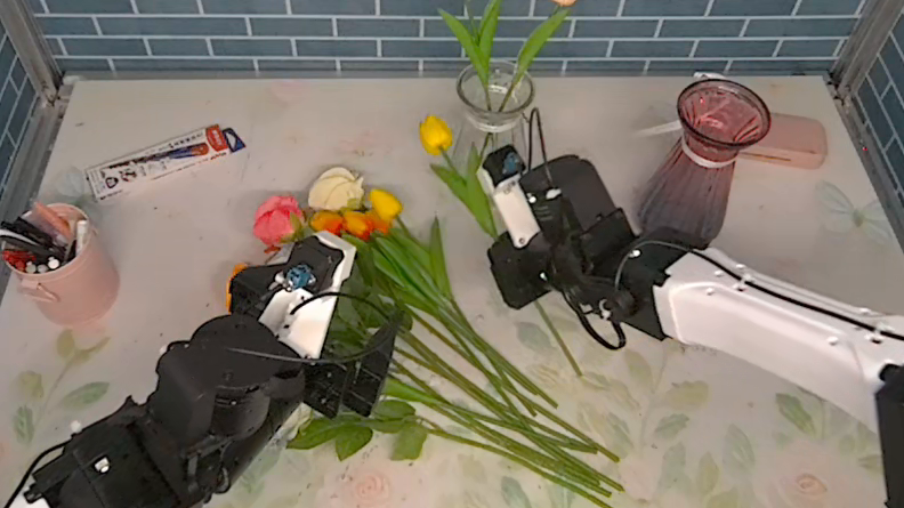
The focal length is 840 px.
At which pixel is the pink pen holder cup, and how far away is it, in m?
(59, 259), 0.896 m
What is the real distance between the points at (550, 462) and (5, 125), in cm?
84.9
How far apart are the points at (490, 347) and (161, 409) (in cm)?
50.4
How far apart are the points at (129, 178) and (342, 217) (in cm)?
30.3
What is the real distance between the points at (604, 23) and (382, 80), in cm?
33.2
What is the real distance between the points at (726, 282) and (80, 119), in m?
0.92
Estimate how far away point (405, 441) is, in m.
0.87
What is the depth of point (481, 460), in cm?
88.2
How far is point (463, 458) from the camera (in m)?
0.88
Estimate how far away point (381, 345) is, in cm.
63.5
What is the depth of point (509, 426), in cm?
89.8
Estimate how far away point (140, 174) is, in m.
1.10
